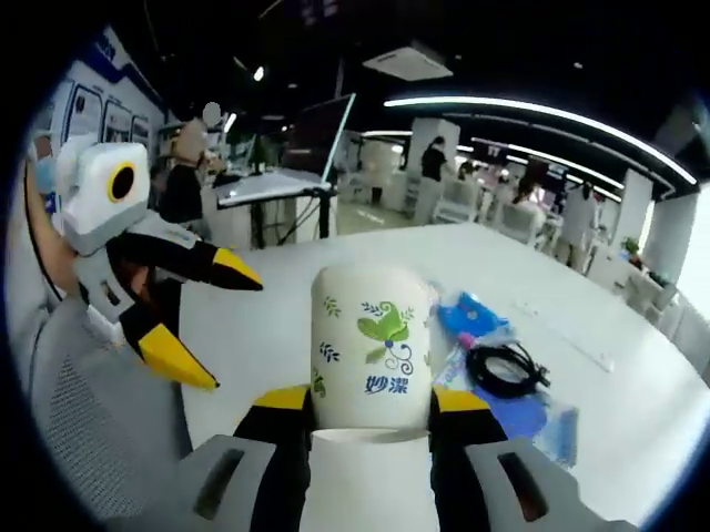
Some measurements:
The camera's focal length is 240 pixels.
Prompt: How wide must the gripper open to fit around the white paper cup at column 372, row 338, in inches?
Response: roughly 2.0 inches

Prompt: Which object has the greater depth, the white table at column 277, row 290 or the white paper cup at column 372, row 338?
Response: The white table.

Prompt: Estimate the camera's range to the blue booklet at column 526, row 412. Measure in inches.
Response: It's 7.6 inches away.

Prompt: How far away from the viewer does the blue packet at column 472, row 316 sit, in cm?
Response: About 33.6 centimeters.

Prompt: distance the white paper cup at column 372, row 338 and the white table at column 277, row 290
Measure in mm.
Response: Around 337 millimeters.

